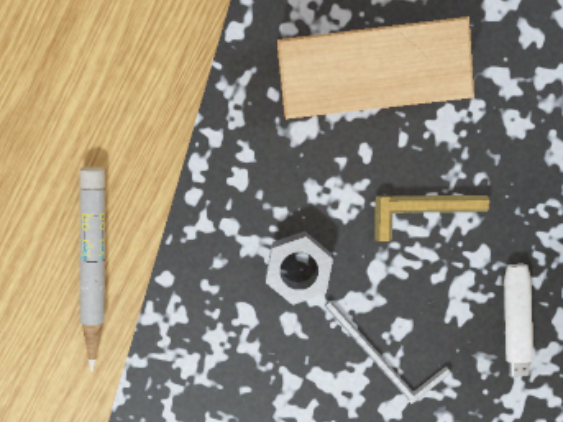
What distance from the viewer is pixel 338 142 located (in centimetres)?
36.9

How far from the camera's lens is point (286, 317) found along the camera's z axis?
0.382 metres

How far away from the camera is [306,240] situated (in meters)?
0.362

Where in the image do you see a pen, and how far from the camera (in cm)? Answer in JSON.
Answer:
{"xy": [92, 256], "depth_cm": 36.8}

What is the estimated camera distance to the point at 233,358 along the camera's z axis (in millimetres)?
384

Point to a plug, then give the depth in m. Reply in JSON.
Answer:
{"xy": [517, 319], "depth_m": 0.375}

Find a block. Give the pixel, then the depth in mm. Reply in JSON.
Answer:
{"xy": [376, 68], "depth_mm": 330}

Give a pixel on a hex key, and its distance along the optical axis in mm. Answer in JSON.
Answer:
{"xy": [422, 206], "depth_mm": 368}

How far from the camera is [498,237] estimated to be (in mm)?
377

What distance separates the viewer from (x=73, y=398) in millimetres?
389

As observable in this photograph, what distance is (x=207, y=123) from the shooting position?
36.8 cm

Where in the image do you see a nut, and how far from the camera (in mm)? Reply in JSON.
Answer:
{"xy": [307, 286], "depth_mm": 368}
